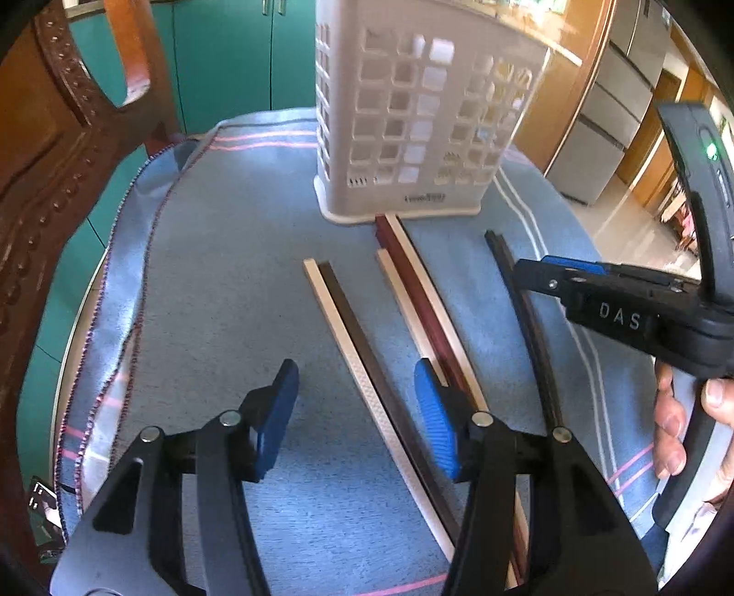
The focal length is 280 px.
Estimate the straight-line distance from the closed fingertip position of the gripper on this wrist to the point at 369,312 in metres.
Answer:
0.032

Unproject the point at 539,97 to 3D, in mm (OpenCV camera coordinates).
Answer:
(566, -607, 558)

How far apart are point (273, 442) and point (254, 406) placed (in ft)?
0.044

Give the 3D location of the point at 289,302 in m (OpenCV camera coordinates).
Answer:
(-0.034, 0.004, 0.144)

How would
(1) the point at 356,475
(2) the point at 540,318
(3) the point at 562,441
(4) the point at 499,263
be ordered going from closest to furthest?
(3) the point at 562,441
(1) the point at 356,475
(2) the point at 540,318
(4) the point at 499,263

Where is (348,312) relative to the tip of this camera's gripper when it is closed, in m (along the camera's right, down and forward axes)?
(-0.003, -0.026, 0.015)

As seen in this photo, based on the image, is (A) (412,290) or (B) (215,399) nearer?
(B) (215,399)

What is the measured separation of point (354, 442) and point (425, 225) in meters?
0.148

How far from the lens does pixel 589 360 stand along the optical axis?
13.8cm

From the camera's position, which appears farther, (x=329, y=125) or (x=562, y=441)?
(x=329, y=125)

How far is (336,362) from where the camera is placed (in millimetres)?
130

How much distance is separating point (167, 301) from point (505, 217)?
250 millimetres

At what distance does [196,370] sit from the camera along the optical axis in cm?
11.3

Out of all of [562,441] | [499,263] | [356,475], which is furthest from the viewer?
[499,263]

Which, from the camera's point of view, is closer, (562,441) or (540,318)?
(562,441)

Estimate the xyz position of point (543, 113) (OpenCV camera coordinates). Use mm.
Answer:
(561, -543, 561)

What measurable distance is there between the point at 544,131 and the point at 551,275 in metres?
0.797

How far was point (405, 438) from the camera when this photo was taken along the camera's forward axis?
0.114 m

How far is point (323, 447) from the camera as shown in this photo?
0.353ft

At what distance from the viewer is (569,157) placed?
98.6 centimetres

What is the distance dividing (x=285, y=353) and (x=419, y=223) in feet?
0.421

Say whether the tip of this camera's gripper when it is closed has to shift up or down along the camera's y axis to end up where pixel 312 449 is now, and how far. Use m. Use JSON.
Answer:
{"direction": "down", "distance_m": 0.031}

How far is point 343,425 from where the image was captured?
0.114m

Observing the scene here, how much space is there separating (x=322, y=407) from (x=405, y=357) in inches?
1.87

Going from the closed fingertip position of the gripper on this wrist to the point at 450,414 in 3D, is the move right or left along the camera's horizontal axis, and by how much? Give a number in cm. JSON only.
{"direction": "right", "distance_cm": 3.0}

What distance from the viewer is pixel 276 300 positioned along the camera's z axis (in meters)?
0.144

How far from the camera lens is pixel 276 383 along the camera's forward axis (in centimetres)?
9.6
